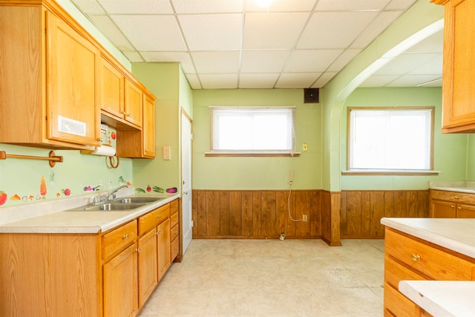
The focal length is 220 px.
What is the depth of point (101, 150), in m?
2.031
